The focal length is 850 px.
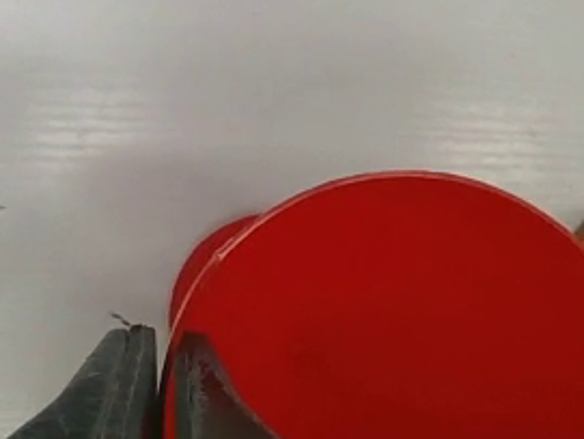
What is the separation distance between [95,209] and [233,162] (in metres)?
0.051

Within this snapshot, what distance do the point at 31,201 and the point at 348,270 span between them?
161mm

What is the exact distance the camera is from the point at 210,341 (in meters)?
0.134

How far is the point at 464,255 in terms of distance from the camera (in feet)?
0.466

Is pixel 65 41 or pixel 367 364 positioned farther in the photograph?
pixel 65 41

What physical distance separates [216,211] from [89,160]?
1.89 inches

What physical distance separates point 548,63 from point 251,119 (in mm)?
120

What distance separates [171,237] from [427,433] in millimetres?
153

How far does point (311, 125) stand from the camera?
30.5 centimetres

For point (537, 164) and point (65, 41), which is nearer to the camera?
point (65, 41)

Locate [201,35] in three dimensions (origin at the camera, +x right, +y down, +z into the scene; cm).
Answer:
(-3.1, -6.3, 28.8)

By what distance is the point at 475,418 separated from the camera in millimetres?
154

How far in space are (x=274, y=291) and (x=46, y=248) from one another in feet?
0.502

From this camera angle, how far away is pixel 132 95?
0.282 metres

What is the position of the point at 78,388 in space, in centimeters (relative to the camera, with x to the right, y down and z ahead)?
(-2.8, 2.2, 10.8)

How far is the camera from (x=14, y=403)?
279 millimetres

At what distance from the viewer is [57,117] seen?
27.5 centimetres

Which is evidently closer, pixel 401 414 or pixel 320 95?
pixel 401 414

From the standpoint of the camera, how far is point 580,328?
144 mm

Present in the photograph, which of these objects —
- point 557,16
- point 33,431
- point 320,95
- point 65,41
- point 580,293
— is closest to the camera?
point 33,431

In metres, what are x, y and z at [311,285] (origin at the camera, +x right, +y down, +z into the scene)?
(0.003, 0.011, 0.148)

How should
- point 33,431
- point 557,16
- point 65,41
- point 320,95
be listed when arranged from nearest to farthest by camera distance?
1. point 33,431
2. point 65,41
3. point 320,95
4. point 557,16

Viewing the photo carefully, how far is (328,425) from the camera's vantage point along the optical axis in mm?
159
